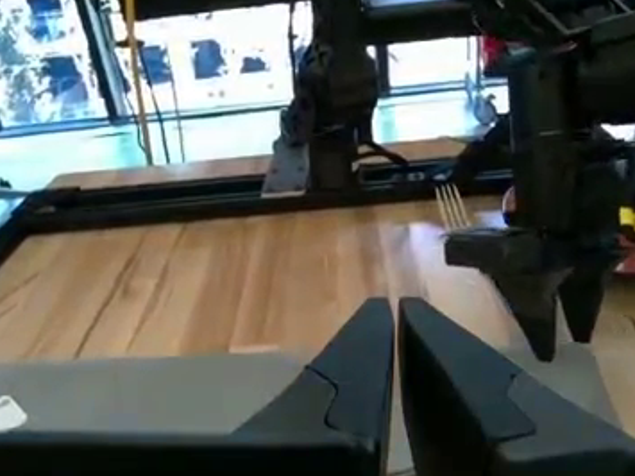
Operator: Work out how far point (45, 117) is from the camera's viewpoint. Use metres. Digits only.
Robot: 3.483
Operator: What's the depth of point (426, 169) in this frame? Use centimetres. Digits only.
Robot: 70.1
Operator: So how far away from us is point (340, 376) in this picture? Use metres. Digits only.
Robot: 0.072
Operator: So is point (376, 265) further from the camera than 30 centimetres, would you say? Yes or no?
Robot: yes
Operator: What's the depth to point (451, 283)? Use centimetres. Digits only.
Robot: 52.7
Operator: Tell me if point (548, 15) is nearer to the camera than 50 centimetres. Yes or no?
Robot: yes
